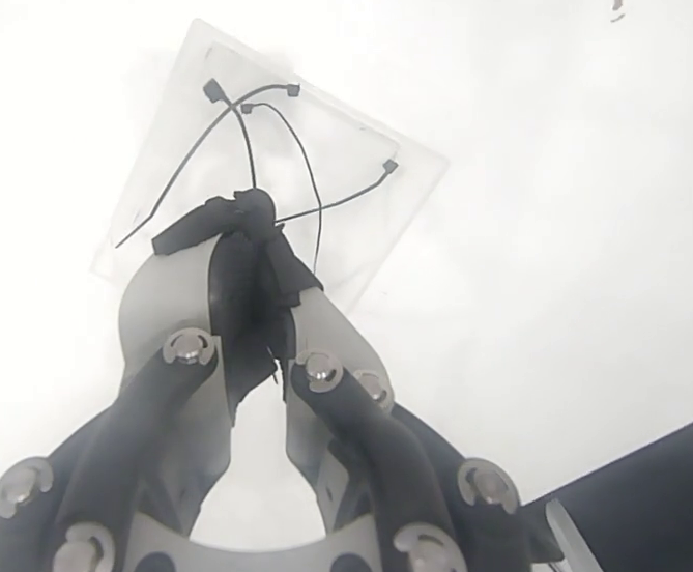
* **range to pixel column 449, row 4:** 17.3 centimeters
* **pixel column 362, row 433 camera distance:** 8.2 centimeters
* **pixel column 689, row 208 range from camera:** 22.5 centimeters
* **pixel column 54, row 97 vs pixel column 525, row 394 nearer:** pixel column 54, row 97
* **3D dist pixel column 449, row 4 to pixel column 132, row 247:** 16.0 centimeters
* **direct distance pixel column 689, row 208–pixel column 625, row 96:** 5.9 centimeters
